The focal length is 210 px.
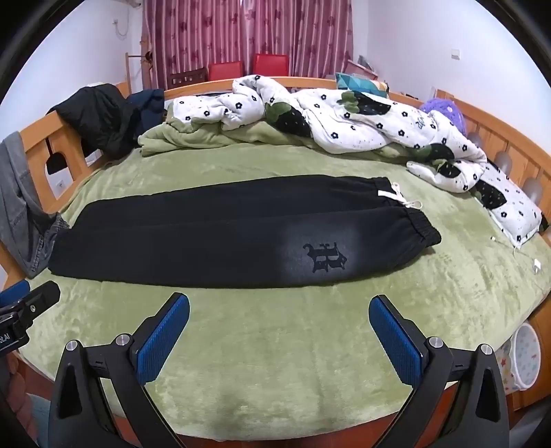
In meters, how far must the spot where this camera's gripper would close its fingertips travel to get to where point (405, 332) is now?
0.078

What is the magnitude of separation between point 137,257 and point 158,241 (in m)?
0.054

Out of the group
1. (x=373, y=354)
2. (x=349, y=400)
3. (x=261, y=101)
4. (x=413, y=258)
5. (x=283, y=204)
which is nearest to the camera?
(x=349, y=400)

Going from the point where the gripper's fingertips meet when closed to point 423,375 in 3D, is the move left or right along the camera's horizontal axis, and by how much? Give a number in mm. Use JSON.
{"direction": "right", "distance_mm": 48}

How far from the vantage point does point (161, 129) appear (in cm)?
74.0

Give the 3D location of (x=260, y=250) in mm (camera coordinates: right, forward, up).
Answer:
(-32, 358, -26)

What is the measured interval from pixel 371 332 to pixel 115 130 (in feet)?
3.794

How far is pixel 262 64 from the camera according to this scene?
163.2 cm

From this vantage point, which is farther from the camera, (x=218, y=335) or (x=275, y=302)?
(x=275, y=302)

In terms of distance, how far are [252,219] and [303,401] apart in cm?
32.4

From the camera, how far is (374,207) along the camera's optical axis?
18.12 inches

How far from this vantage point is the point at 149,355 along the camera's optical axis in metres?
0.061

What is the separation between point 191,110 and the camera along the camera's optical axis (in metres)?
0.759

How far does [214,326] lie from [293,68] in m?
2.531

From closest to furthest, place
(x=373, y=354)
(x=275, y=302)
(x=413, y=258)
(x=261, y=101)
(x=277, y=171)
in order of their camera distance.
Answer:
(x=373, y=354)
(x=275, y=302)
(x=413, y=258)
(x=277, y=171)
(x=261, y=101)

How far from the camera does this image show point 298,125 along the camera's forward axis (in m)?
0.709

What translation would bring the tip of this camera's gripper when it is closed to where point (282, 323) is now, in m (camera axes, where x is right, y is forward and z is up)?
(0.003, 0.160, -0.090)

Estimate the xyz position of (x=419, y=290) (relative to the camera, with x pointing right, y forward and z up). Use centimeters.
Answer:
(25.4, 31.6, -10.0)

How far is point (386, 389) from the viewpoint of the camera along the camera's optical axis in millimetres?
207

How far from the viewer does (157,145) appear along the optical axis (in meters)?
0.750

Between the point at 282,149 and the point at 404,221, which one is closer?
the point at 404,221

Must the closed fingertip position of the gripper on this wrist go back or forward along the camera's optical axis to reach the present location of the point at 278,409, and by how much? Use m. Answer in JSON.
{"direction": "forward", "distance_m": 0.068}

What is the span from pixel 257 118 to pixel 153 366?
2.741 feet

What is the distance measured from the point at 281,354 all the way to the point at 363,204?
37.1 cm

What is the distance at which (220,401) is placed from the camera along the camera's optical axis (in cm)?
20.0

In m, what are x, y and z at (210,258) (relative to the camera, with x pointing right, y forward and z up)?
(-0.118, 0.348, -0.039)

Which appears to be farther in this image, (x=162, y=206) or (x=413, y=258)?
(x=162, y=206)
